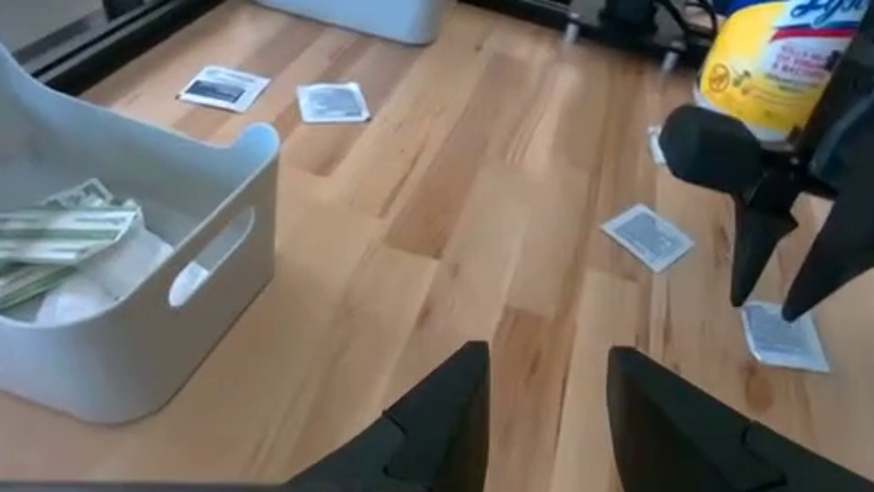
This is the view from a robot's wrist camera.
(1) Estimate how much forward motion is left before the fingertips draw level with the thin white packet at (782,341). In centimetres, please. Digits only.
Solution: 22.9
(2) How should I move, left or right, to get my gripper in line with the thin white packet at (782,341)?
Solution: right
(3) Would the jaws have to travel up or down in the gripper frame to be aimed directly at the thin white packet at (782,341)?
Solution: down
